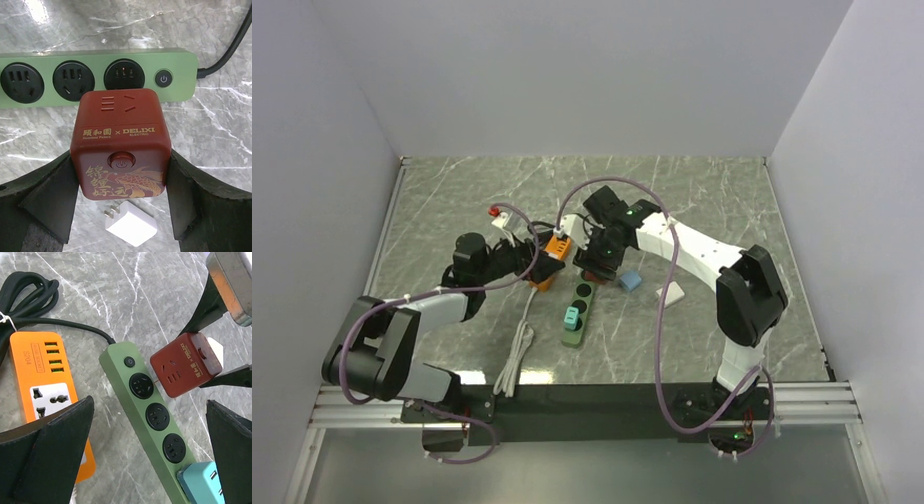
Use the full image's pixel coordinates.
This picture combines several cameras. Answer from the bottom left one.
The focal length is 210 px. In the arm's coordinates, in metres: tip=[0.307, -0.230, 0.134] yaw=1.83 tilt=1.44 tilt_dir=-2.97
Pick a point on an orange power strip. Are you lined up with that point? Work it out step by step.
Orange power strip: pixel (40, 375)
Going straight down, the gripper lands at: (95, 438)
Offset right in the image: about -0.074 m
Offset up in the image: about 0.044 m
Image right, in the arm's axes = (cos(yaw), sin(yaw)) = (cos(1.83), sin(1.83)) = (-0.256, 0.967)
Image up, in the arm's axes = (-sin(yaw), cos(yaw)) = (-0.967, -0.256)
Move = offset right * image right + offset up * image up = -0.074 * (-0.256, 0.967) + 0.044 * (-0.967, -0.256) = (-0.024, -0.083) m
Target = tip + move = (0.307, -0.230) + (-0.024, -0.083) = (0.283, -0.313) m
Distance to move = sqrt((-0.024)^2 + (-0.083)^2) = 0.086 m
Lined up (within 0.02 m)? 0.086 >= 0.02, so no
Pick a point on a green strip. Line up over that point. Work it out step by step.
Green strip: pixel (112, 357)
Going straight down, the gripper lands at: (95, 438)
Offset right in the image: about -0.005 m, ignoring height (the point only appears right of the landing spot because of the viewpoint)
Offset up in the image: about 0.094 m
Image right, in the arm's axes = (cos(yaw), sin(yaw)) = (cos(1.83), sin(1.83)) = (-0.256, 0.967)
Image up, in the arm's axes = (-sin(yaw), cos(yaw)) = (-0.967, -0.256)
Move = offset right * image right + offset up * image up = -0.005 * (-0.256, 0.967) + 0.094 * (-0.967, -0.256) = (-0.090, -0.029) m
Target = tip + move = (0.307, -0.230) + (-0.090, -0.029) = (0.217, -0.259) m
Distance to move = sqrt((-0.090)^2 + (-0.029)^2) = 0.095 m
Already lined up (within 0.02 m)? 0.095 >= 0.02, so no
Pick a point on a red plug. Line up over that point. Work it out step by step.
Red plug: pixel (185, 363)
Going straight down, the gripper lands at: (95, 438)
Offset right in the image: about 0.051 m
Offset up in the image: about 0.063 m
Image right, in the arm's axes = (cos(yaw), sin(yaw)) = (cos(1.83), sin(1.83)) = (-0.256, 0.967)
Image up, in the arm's axes = (-sin(yaw), cos(yaw)) = (-0.967, -0.256)
Move = offset right * image right + offset up * image up = 0.051 * (-0.256, 0.967) + 0.063 * (-0.967, -0.256) = (-0.074, 0.033) m
Target = tip + move = (0.307, -0.230) + (-0.074, 0.033) = (0.233, -0.197) m
Distance to move = sqrt((-0.074)^2 + 0.033^2) = 0.081 m
Already lined up (within 0.02 m)? 0.081 >= 0.02, so no
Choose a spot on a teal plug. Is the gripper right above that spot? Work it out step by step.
Teal plug: pixel (202, 486)
Going straight down, the gripper lands at: (95, 438)
Offset right in the image: about 0.102 m
Offset up in the image: about -0.048 m
Image right, in the arm's axes = (cos(yaw), sin(yaw)) = (cos(1.83), sin(1.83)) = (-0.256, 0.967)
Image up, in the arm's axes = (-sin(yaw), cos(yaw)) = (-0.967, -0.256)
Move = offset right * image right + offset up * image up = 0.102 * (-0.256, 0.967) + (-0.048) * (-0.967, -0.256) = (0.020, 0.111) m
Target = tip + move = (0.307, -0.230) + (0.020, 0.111) = (0.327, -0.119) m
Distance to move = sqrt(0.020^2 + 0.111^2) = 0.113 m
Lined up (within 0.02 m)? 0.113 >= 0.02, so no
